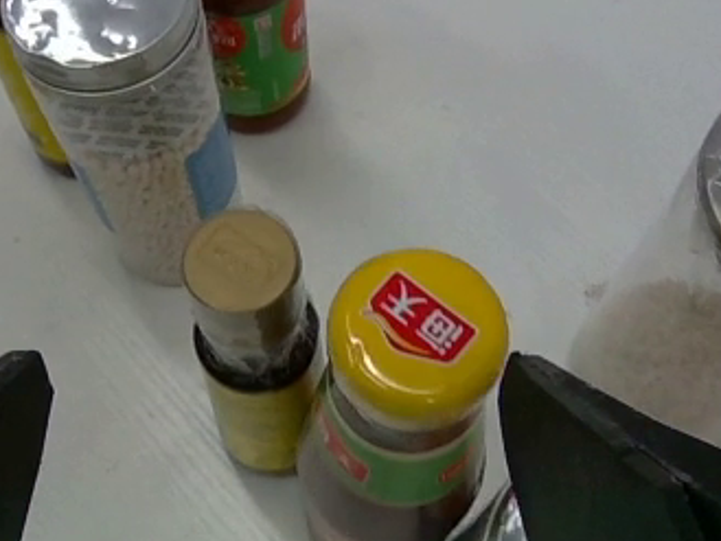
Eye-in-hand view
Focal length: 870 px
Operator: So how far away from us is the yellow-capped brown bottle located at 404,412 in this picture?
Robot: Roughly 6.1 in.
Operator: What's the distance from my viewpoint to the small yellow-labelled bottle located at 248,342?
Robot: Estimated at 8.5 in.
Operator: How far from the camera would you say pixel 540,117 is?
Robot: 15.8 in.
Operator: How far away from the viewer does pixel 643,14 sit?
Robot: Its depth is about 16.8 in.
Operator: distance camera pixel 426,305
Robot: Somewhere near 6.2 in.
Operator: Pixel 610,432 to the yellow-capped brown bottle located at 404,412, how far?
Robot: roughly 2.1 in
